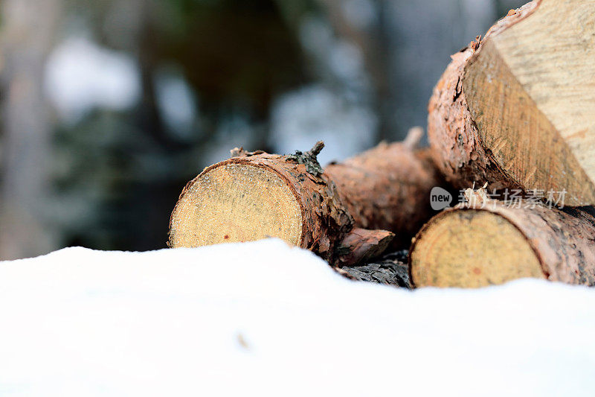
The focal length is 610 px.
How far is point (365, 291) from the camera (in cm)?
56.4
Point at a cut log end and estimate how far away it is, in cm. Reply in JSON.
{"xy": [471, 252], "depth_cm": 57.0}
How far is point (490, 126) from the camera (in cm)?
66.9
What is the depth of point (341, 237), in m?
0.770
